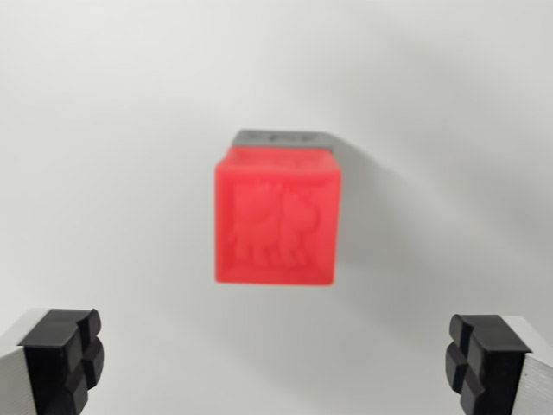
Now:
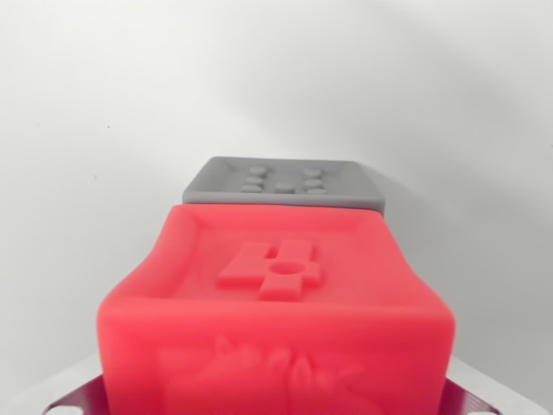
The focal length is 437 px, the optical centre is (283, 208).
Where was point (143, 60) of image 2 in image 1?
[202, 74]
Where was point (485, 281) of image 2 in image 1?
[405, 205]
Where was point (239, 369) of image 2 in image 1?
[265, 195]
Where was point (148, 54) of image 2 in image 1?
[205, 70]
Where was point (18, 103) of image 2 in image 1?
[129, 98]
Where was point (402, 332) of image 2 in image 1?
[325, 180]
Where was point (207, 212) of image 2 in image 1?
[246, 148]
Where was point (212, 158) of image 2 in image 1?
[241, 130]
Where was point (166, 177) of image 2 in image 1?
[213, 142]
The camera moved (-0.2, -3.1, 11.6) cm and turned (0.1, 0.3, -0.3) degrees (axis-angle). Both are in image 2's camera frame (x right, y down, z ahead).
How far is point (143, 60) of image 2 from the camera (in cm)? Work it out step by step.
In image 1: (202, 74)
Lens distortion: small
With the camera's turn undone = (202, 74) rotated by (-0.1, -0.3, 0.3) degrees = (200, 74)
Shift in x = 200 - 143 = 57 px
Pixels from centre = 200 - 283 = -83 px
Depth = (focal length · move right - pixels from centre · move ahead) / shift = (437 · (-0.2) - (-83) · 11.6) / 57 = (-87.4 - (-962.8)) / 57 = 875.4 / 57 = 15.4 cm
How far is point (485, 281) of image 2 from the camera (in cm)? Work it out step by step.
In image 1: (405, 205)
Lens distortion: small
With the camera's turn undone = (405, 205) rotated by (-0.1, -0.3, 0.3) degrees = (403, 206)
Shift in x = 403 - 485 = -82 px
Pixels from centre = 403 - 283 = 120 px
Depth = (focal length · move right - pixels from centre · move ahead) / shift = (437 · (-0.2) - 120 · 11.6) / (-82) = (-87.4 - 1392) / (-82) = -1479.4 / (-82) = 18.0 cm
